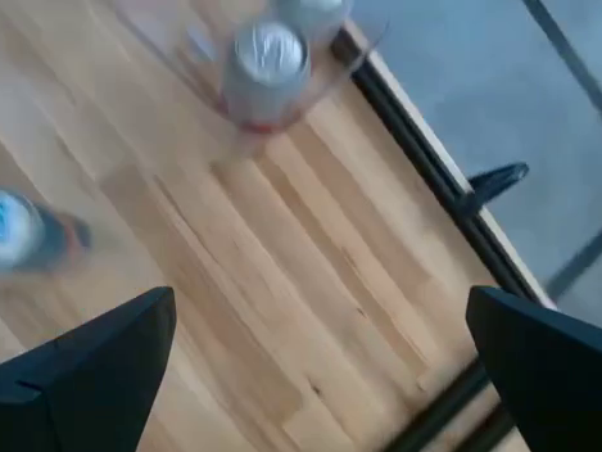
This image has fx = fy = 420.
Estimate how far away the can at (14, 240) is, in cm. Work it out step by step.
True size ≈ 4.7 cm
Edge pixels: (14, 193), (14, 271)
Size in the image = 271 − 193 = 78 px
Distance = focal length × true size / size in the image = 420 × 4.7 / 78 = 25.3 cm
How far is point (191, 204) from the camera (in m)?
0.401
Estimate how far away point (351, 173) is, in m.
0.438
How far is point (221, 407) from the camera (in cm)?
39.0
